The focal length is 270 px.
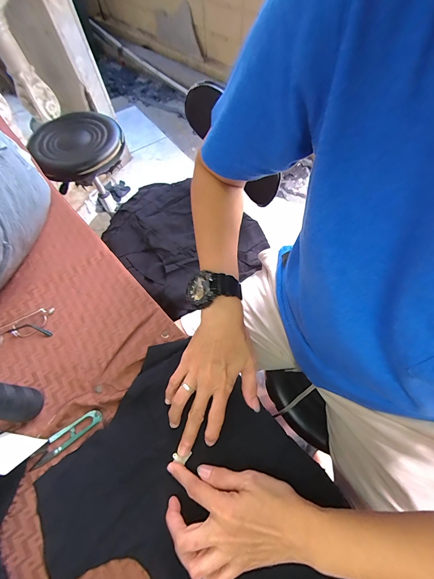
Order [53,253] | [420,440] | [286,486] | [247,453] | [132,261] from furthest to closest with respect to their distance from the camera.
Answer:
[132,261] > [53,253] > [420,440] > [247,453] > [286,486]

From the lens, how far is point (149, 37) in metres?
1.94

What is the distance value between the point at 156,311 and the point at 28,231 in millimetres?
263

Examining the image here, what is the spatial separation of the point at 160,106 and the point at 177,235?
62.26 inches

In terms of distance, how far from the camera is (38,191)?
50.9 cm

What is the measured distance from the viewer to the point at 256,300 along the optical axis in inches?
20.83

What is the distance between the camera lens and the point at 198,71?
1.76 m

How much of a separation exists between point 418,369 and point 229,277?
20.9 centimetres

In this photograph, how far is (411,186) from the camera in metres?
0.19

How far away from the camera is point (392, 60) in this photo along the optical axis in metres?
0.16

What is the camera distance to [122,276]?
477 mm

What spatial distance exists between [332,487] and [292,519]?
96 mm

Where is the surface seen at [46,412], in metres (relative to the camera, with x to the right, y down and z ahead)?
(-0.237, 0.171, 0.378)

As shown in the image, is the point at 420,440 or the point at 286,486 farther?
the point at 420,440

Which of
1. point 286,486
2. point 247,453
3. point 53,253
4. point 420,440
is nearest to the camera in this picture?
point 286,486

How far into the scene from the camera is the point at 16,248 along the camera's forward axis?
1.442 ft

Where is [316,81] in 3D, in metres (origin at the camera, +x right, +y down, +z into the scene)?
(0.069, -0.144, 0.188)

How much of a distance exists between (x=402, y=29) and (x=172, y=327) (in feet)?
1.27

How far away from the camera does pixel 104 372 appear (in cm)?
40.0

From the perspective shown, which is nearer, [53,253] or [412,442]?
[412,442]

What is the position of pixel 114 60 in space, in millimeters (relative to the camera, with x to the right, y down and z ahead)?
(-762, -1697, 2013)

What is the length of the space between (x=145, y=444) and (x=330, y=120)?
0.39 m

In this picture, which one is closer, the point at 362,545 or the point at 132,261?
the point at 362,545
